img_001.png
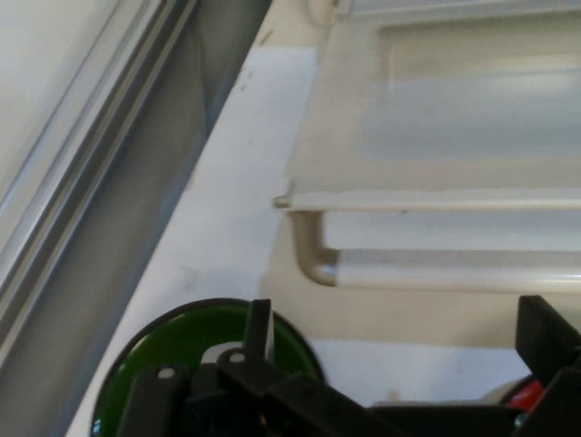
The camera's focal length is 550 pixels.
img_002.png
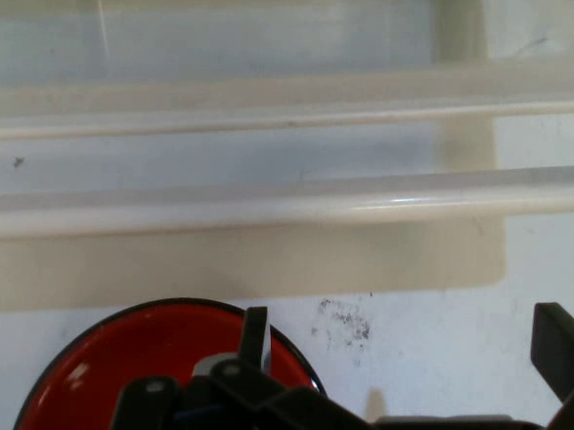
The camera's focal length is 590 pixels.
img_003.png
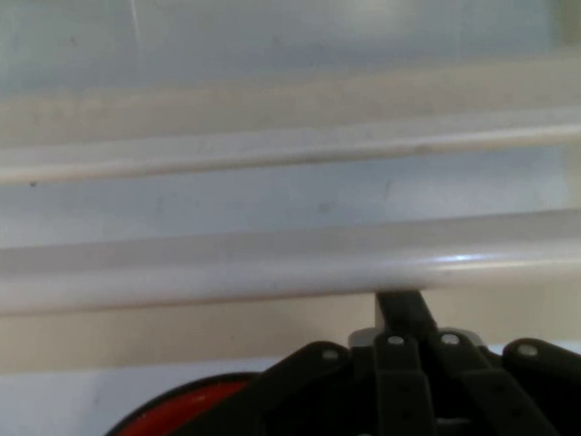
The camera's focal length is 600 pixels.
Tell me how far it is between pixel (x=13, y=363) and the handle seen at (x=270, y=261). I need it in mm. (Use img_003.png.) 193 millimetres
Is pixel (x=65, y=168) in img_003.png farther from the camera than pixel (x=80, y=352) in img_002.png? no
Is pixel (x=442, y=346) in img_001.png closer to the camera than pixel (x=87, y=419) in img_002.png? no
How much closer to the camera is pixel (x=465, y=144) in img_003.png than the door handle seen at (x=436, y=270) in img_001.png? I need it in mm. 113 millimetres
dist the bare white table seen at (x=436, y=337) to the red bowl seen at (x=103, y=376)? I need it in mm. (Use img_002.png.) 198 millimetres
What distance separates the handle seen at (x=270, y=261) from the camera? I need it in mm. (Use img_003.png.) 176 millimetres
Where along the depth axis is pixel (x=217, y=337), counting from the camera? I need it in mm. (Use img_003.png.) 304 millimetres
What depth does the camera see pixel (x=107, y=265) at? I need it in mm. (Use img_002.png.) 378 millimetres
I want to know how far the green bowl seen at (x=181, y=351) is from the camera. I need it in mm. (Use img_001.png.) 379 millimetres
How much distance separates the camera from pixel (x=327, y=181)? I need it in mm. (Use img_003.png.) 316 millimetres
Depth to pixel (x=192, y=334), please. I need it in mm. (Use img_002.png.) 320 millimetres
